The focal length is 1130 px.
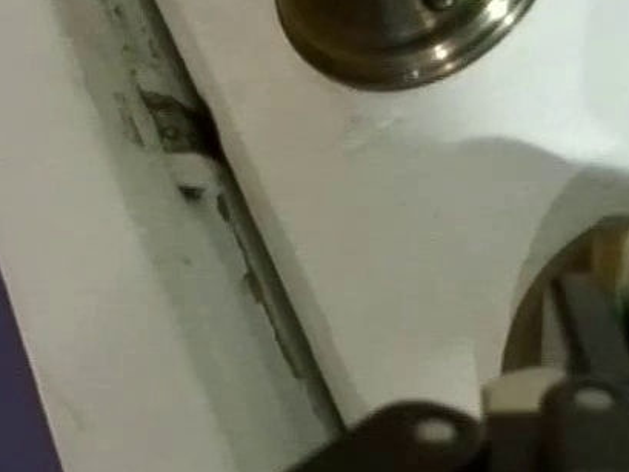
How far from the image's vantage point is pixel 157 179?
24.8 cm

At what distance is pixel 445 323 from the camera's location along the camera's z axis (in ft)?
0.701

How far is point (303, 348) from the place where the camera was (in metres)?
0.232

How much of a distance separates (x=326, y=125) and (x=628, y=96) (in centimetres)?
6.6

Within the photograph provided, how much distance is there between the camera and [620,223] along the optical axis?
19.2 cm

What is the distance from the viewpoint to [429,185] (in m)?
0.225

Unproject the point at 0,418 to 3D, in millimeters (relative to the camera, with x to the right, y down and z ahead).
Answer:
(-71, 42, 269)

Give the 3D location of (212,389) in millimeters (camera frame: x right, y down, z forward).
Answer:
(-19, 29, 217)

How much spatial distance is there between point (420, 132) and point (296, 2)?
43 mm

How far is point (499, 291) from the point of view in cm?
21.0

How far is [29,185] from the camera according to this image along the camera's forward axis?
0.842 feet

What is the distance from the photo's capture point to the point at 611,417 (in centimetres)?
12.0

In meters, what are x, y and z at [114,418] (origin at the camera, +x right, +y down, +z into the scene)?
(-0.038, 0.036, 0.226)

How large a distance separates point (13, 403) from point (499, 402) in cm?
16.1

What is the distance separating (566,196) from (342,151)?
5.2cm

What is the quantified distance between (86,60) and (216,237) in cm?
5.3

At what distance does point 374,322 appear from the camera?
0.222 metres

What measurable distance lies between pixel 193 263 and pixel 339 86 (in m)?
0.049
